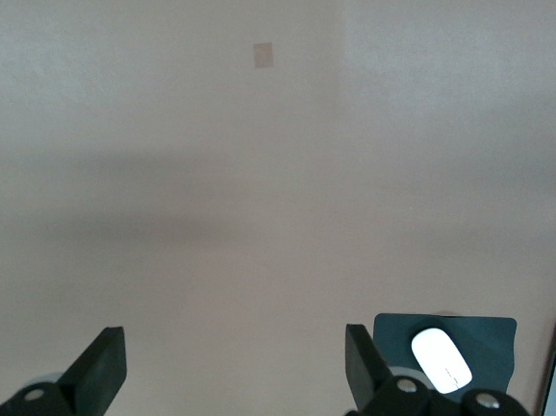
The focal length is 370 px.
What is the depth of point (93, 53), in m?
0.477
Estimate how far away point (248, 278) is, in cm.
54.0
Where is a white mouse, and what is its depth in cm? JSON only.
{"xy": [438, 355], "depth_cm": 53.2}
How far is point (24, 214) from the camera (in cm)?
53.2
